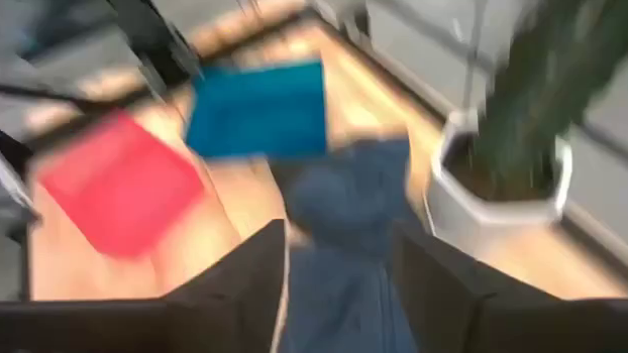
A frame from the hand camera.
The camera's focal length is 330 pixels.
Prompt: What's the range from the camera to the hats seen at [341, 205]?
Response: 16.7 inches.

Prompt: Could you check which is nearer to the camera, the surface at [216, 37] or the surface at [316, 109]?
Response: The surface at [316, 109] is closer to the camera.

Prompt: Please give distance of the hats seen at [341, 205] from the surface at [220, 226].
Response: That's roughly 8.7 inches.

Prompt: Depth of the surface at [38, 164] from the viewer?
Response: Somewhere near 26.5 inches.

